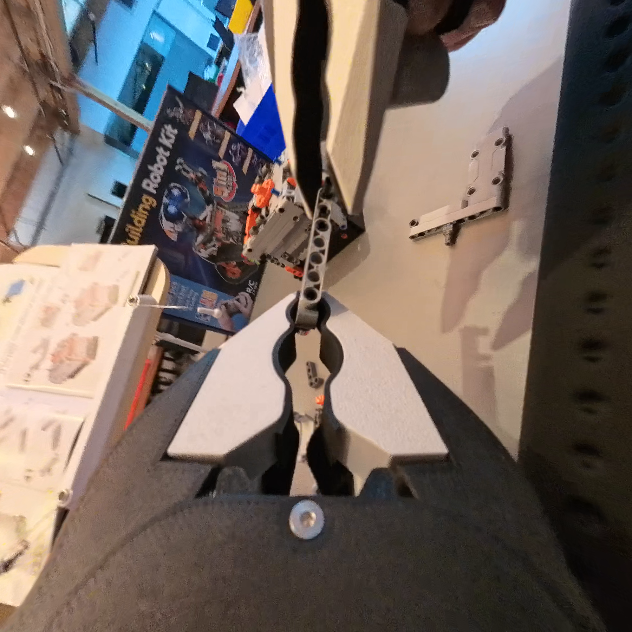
### What's the depth of the instruction booklet located at (38,351) in this frame?
31.1 cm.

### In this picture, how far from the camera is point (424,304)?
22.1 cm.

### Point (453,230) to the instruction booklet located at (38,351), how far?
43.7 cm.

### Distance from point (271,150) to point (473,391)?
55.5 cm.

### Distance, point (488,280) to point (554,25)?
19.0 cm.

### What's the distance to point (271,150) from the camera position?
55.2 cm.

### Need depth of point (6,320) from the camera.
33.6 cm.

